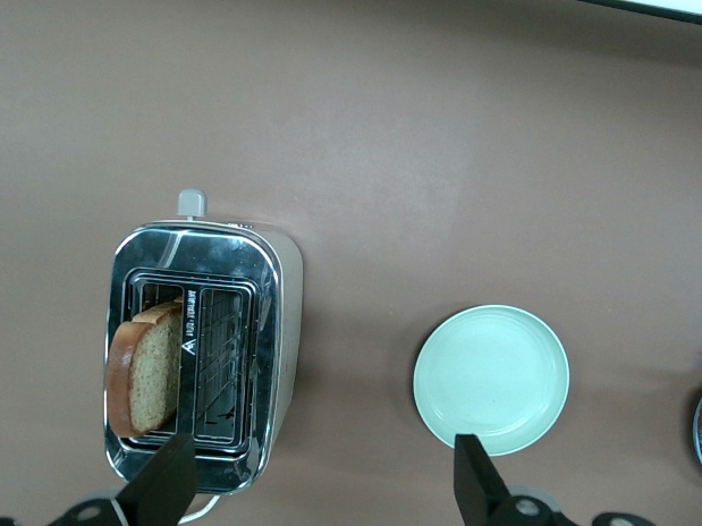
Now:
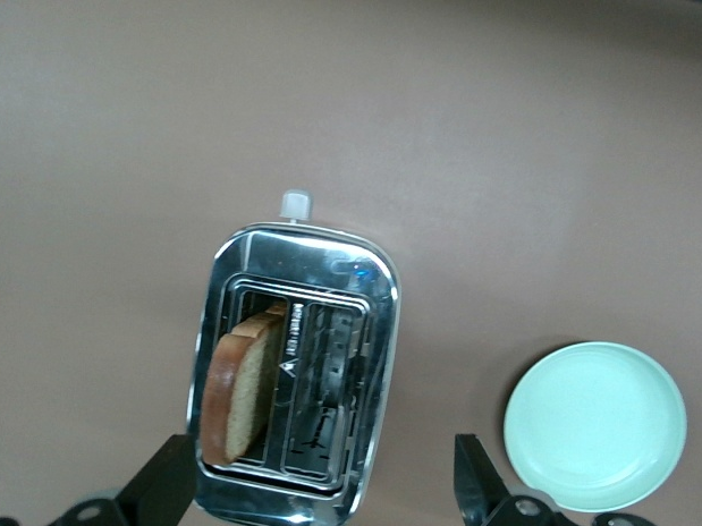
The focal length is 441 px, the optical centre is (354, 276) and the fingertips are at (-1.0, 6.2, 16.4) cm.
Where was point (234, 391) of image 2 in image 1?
[134, 370]
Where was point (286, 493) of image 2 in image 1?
[200, 458]
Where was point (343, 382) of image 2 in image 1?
[239, 356]
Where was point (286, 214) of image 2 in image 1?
[183, 212]
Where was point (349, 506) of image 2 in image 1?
[257, 464]
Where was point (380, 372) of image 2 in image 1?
[270, 344]
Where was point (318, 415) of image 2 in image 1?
[233, 389]
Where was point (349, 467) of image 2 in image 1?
[252, 430]
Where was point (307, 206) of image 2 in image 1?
[202, 204]
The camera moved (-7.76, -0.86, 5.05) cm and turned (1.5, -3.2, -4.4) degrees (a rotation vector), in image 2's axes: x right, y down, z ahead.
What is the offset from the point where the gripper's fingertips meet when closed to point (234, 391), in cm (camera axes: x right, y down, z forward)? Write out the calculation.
Same point in image 1: (134, 370)
Lens distortion: small
Corrected for the turn = (134, 370) rotated by (-1.5, 3.2, 4.4) degrees = (156, 364)
Shift in x = 156 - 234 = -78 px
Pixels from centre = 156 - 354 = -198 px
Depth = (focal length * move right - pixels from centre * move ahead) / shift = (441 * (-7.76) - (-198) * 5.05) / (-78) = (-3422.16 - (-999.9)) / (-78) = -2422.26 / (-78) = 31.1 cm
Right of the camera = (x - centre x) * depth / focal length = (234 - 354) * 31.1 / 441 = -8.5 cm
Down from the camera = (y - centre y) * depth / focal length = (391 - 276) * 31.1 / 441 = 8.1 cm
From the fingertips = (right, down, depth) - fingertips = (-8.5, 8.1, 31.1) - (-1.0, 6.2, 16.4) = (-7.5, 1.9, 14.7) cm
If I closed now, would that point be between the fingertips? no
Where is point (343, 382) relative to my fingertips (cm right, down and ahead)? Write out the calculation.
Same point in image 1: (239, 356)
Lens distortion: small
Corrected for the turn = (239, 356) rotated by (-1.5, 3.2, 4.4) degrees = (258, 359)
Shift in x = 258 - 343 = -85 px
Pixels from centre = 258 - 354 = -96 px
Depth = (focal length * move right - pixels from centre * move ahead) / shift = (441 * (-7.76) - (-96) * 5.05) / (-85) = (-3422.16 - (-484.8)) / (-85) = -2937.36 / (-85) = 34.6 cm
Right of the camera = (x - centre x) * depth / focal length = (343 - 354) * 34.6 / 441 = -0.9 cm
Down from the camera = (y - centre y) * depth / focal length = (382 - 276) * 34.6 / 441 = 8.3 cm
From the fingertips = (right, down, depth) - fingertips = (-0.9, 8.3, 34.6) - (-1.0, 6.2, 16.4) = (0.1, 2.1, 18.2) cm
If I closed now, would that point be between the fingertips? no
